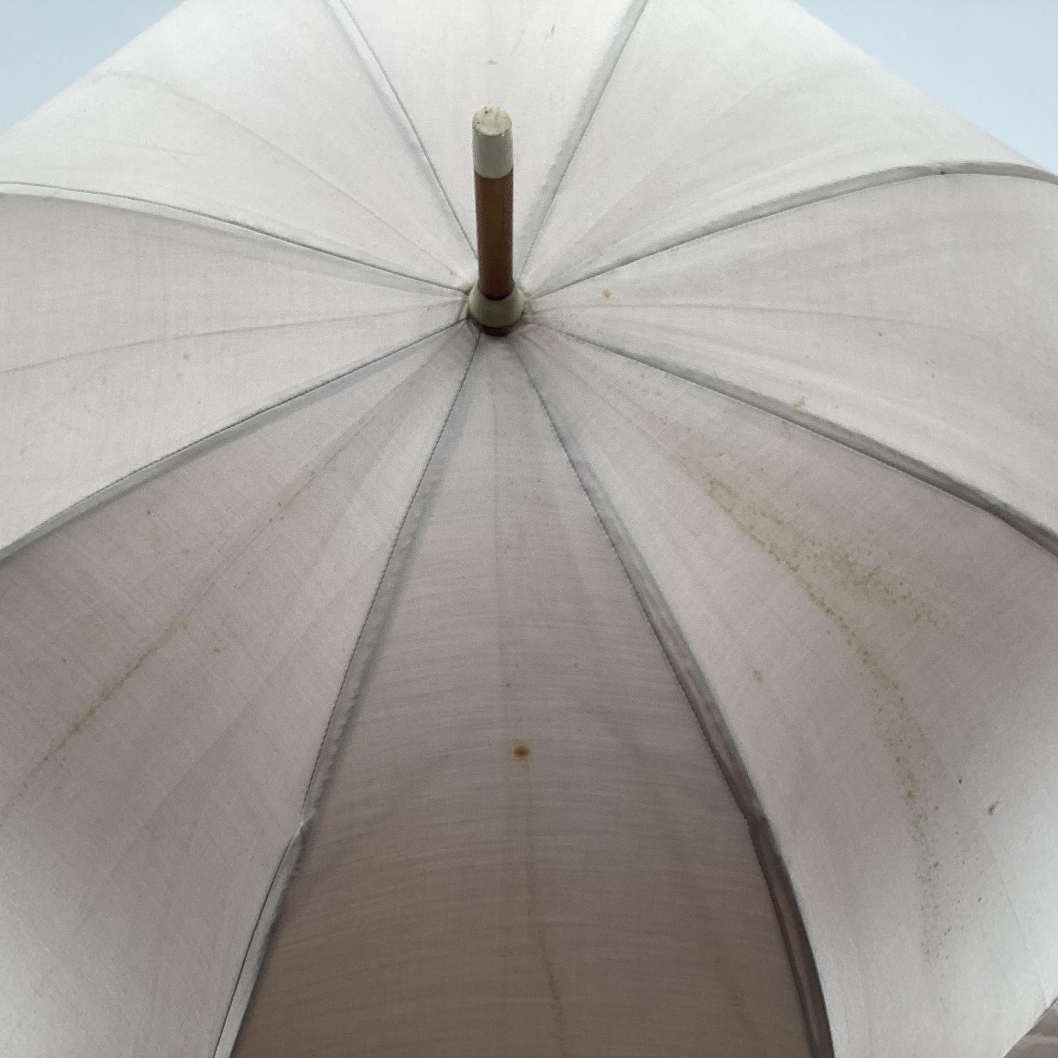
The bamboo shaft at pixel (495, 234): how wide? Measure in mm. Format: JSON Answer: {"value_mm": 14}
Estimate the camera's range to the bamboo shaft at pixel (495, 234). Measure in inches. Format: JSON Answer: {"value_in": 27}
